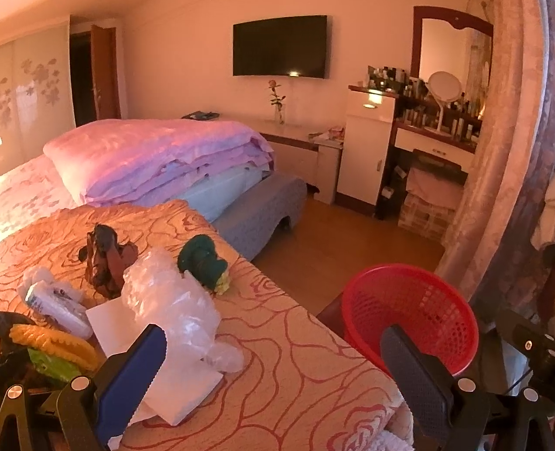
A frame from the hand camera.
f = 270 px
Going straight from the point at (128, 447) to the bed at pixel (263, 426) covers 10.4 cm.
A straight line from the point at (279, 278) to the point at (212, 67) would be 233.0 cm long.
The straight-line distance between the point at (194, 176) and the point at (118, 175) is 29.2 cm.
Between the point at (118, 175) and the bed at pixel (263, 426), the object deeper in the scene is the point at (118, 175).
The distance between the camera and the point at (279, 278) comes out to 115.3 cm.
Looking through the camera, the point at (176, 176) is about 88.3 cm away.
The scene depth at the point at (212, 67) is 237.1 cm.
Depth-wise, the point at (194, 176) exceeds the point at (128, 447) by 82.1 cm.
